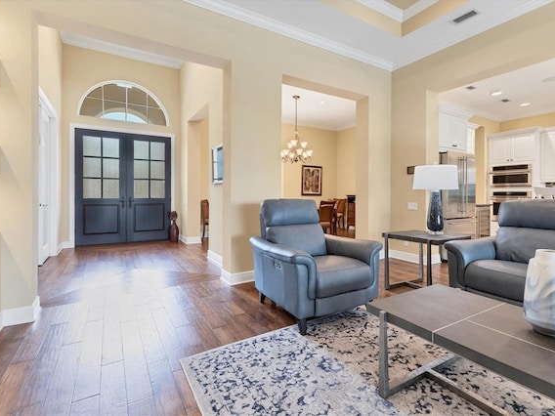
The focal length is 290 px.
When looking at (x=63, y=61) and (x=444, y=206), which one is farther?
(x=63, y=61)

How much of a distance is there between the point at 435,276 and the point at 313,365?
107 inches

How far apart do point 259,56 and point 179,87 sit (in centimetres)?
383

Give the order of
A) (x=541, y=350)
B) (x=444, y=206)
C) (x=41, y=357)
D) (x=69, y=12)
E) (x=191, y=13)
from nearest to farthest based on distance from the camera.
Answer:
(x=541, y=350), (x=41, y=357), (x=69, y=12), (x=191, y=13), (x=444, y=206)

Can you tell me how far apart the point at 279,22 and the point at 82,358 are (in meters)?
3.94

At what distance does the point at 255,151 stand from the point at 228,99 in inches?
27.8

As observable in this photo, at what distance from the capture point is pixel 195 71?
18.1 feet

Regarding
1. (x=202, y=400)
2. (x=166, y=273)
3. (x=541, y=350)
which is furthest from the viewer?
(x=166, y=273)

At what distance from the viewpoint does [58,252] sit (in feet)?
16.7

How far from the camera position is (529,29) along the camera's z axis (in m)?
3.30

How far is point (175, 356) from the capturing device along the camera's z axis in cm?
191

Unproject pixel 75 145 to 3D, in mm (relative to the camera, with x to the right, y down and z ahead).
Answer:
(-4007, -1230, 5664)

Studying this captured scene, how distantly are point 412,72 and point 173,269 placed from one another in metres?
4.74

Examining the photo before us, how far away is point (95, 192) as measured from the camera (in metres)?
5.92

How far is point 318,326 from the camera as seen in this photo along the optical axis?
2.36 m

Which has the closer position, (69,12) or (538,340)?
(538,340)

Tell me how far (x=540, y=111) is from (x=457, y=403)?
27.1 ft

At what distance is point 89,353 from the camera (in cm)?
193

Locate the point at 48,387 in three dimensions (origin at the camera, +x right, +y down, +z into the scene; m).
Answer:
(-1.28, 1.00, 1.59)

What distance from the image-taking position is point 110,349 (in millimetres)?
1995

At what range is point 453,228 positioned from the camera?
185 inches

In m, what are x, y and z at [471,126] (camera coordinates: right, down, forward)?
(4.39, -1.85, 6.56)
